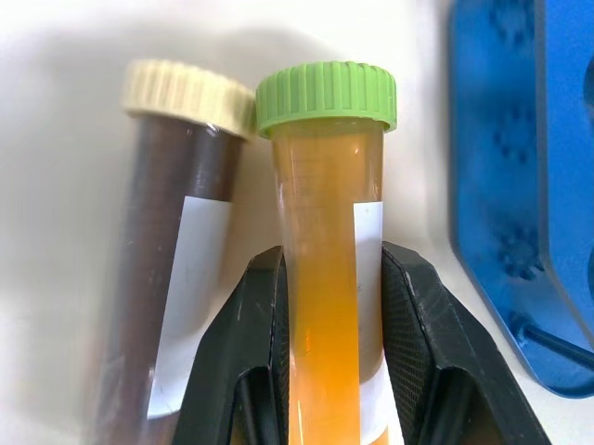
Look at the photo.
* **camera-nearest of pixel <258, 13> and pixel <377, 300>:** pixel <377, 300>
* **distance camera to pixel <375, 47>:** 11.6 centimetres
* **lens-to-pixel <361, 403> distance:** 8.8 centimetres
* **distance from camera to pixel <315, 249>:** 8.3 centimetres
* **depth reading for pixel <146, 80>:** 8.5 centimetres
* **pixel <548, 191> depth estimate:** 7.5 centimetres
